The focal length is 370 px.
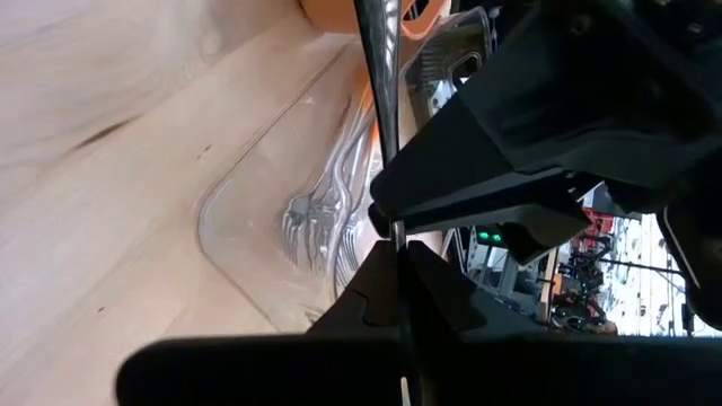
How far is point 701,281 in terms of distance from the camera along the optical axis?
0.128 metres

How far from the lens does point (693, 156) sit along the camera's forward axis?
0.089 meters

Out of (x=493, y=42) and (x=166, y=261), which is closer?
(x=166, y=261)

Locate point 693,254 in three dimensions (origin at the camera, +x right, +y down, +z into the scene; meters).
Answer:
(0.119, 0.019, 0.129)

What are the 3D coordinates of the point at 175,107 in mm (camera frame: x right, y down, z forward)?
(-96, -48, 190)

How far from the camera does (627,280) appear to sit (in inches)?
132.43

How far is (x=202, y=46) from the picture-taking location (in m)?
0.199

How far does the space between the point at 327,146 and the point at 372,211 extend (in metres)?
0.188

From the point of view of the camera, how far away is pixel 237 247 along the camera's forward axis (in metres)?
0.235

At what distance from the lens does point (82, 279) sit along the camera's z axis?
6.41 inches

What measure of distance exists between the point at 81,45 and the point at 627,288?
4200 mm

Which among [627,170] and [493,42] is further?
[493,42]

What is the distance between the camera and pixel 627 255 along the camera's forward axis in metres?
3.456

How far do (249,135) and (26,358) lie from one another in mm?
151

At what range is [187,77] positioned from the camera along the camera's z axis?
194mm

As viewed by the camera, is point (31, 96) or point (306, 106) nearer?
point (31, 96)

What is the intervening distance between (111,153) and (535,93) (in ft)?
0.577
